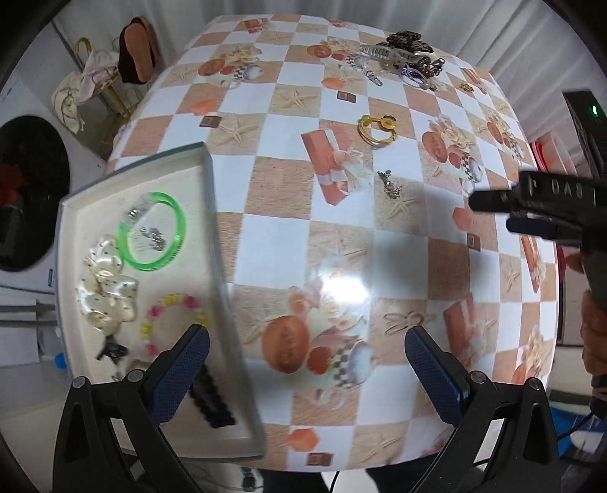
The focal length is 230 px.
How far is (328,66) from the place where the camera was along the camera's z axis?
0.266 m

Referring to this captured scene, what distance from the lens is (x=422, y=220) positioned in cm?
23.0

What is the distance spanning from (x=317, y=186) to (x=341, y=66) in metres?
0.236

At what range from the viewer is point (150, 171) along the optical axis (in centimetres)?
19.3

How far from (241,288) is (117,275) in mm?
124

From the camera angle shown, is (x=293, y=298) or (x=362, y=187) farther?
(x=362, y=187)

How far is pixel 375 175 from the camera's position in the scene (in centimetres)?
23.5

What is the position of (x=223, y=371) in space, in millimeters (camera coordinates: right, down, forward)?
(-74, 100, 184)

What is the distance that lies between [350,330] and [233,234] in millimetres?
139

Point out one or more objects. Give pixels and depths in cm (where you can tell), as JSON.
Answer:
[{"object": "table", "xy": [342, 243], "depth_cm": 21.8}, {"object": "tray", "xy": [213, 212], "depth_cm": 20.5}, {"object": "gold bracelet", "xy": [378, 129]}]

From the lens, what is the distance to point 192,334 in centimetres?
9.0

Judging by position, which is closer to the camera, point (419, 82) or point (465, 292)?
point (465, 292)

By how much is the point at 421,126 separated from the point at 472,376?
0.318 meters

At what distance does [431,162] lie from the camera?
24.7 cm

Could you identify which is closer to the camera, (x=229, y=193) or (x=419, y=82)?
(x=229, y=193)

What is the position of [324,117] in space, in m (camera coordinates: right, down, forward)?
(0.023, -0.170, 0.244)

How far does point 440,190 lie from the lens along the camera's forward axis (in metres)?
0.240

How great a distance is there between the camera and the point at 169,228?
19.8cm
